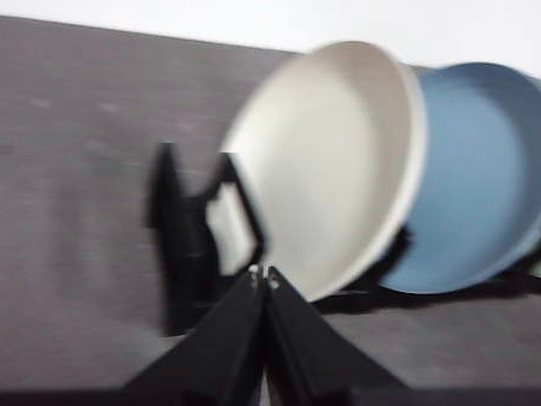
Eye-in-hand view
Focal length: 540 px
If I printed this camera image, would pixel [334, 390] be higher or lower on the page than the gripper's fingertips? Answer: Lower.
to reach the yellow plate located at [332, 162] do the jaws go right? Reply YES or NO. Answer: YES.
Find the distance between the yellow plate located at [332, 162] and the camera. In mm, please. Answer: About 412 mm.
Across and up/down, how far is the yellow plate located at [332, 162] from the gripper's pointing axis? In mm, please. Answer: Right: 53 mm / down: 64 mm.
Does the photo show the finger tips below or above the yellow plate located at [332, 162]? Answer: Below.
